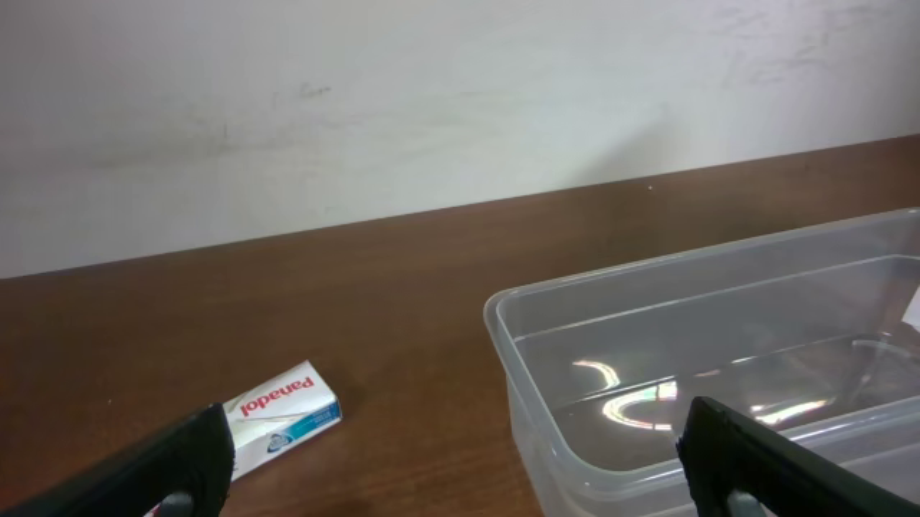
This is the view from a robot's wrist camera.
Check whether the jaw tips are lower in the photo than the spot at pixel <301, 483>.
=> no
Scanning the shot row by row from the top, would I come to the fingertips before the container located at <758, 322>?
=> no
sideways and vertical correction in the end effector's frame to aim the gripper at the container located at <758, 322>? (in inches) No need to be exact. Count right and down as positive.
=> (8, 4)
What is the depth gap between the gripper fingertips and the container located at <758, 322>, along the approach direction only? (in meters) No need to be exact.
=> 0.20
